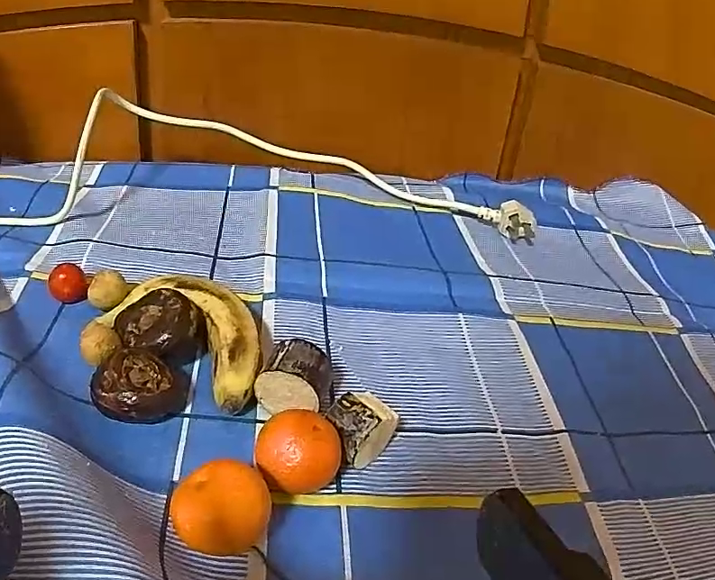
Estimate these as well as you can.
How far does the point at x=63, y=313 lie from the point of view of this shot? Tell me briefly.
About 31.4 centimeters from the camera.
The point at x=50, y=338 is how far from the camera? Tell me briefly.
29.5 centimeters.
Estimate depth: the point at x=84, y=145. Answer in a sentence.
The depth is 37.7 centimeters.
